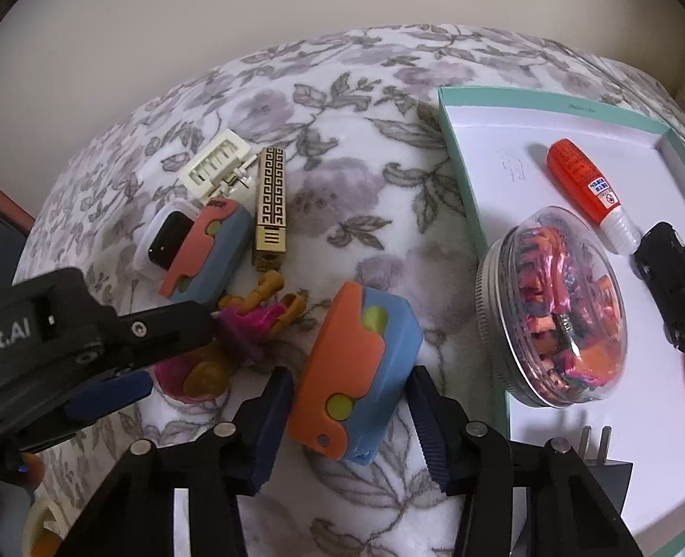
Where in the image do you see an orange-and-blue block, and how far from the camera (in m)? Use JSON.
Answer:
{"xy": [356, 371], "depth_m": 0.108}

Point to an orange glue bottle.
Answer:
(591, 188)

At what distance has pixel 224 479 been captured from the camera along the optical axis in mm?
56

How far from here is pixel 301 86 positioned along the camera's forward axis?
0.764 feet

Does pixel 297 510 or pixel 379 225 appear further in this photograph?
pixel 379 225

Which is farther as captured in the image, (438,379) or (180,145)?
(180,145)

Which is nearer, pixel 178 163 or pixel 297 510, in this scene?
pixel 297 510

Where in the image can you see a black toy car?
(677, 284)

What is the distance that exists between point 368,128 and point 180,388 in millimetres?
193

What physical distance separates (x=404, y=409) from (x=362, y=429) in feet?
0.082

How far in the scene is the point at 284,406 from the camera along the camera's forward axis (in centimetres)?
10.1

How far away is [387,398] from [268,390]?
0.147 ft

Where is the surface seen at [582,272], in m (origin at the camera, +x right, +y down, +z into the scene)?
(0.073, -0.003, 0.068)

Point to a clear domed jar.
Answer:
(552, 308)

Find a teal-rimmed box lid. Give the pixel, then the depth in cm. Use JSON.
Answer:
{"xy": [457, 159], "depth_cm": 13.4}

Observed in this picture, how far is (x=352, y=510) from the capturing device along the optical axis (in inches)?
4.03

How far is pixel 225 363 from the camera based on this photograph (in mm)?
125

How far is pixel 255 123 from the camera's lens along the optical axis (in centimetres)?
22.6

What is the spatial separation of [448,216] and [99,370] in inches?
6.50

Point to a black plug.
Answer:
[600,467]

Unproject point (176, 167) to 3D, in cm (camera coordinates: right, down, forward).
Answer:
(-15.7, -10.7, 23.5)

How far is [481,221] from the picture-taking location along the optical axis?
109mm

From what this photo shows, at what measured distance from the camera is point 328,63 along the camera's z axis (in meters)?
0.245
